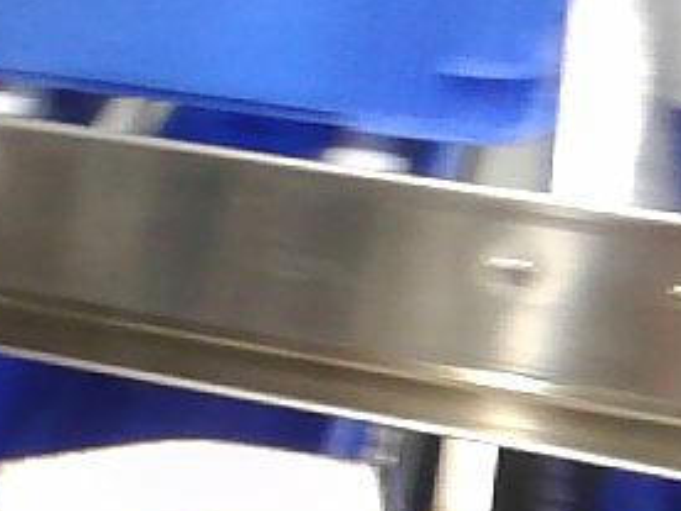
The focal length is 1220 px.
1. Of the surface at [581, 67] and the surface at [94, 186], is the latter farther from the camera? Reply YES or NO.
NO.
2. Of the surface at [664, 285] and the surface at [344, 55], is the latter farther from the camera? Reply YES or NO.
YES.
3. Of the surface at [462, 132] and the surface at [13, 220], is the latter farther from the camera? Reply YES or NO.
NO.
